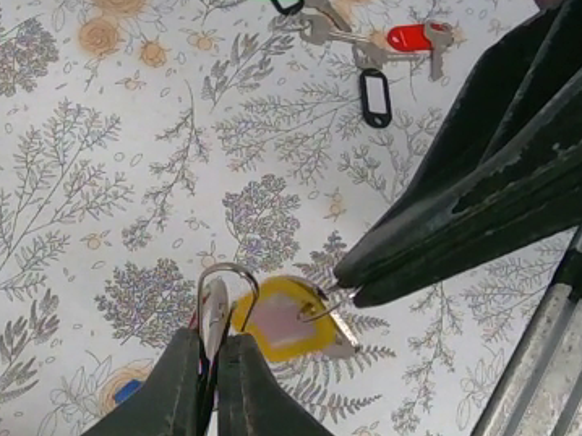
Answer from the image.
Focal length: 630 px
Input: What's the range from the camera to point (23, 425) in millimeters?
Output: 329 mm
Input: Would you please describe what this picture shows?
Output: Dark gripper fingers and a curved metal hook are near a yellow tag on a surface with a floral pattern, with some keys and other tags lying nearby.
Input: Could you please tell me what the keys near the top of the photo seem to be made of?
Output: The keys seem to be made of metal.
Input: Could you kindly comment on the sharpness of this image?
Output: Slightly soft, but mostly clear.
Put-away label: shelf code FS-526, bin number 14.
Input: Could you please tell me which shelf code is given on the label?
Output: The shelf code is FS-526.
